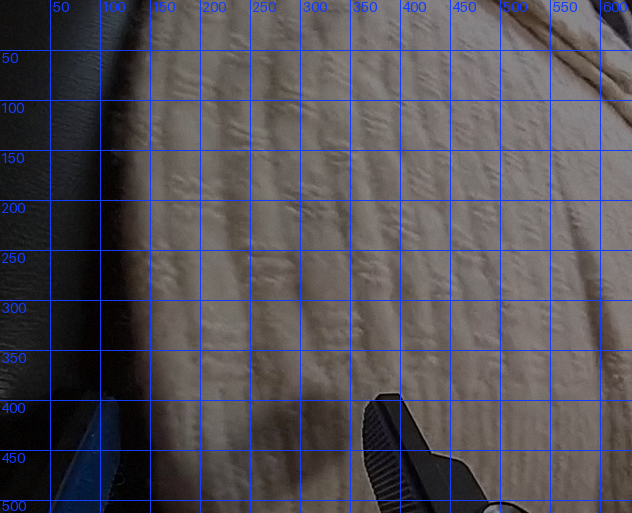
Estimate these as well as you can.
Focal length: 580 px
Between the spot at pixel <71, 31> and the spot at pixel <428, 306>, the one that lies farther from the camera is the spot at pixel <428, 306>.
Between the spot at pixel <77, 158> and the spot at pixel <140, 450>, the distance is 7.0 centimetres.
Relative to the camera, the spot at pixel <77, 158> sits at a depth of 12.6 centimetres.
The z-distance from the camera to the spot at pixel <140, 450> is 11.3 centimetres.
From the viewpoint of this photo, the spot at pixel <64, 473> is 8.2 centimetres away.
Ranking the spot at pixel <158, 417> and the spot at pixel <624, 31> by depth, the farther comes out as the spot at pixel <624, 31>.
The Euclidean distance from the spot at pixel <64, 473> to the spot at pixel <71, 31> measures 11.6 centimetres.
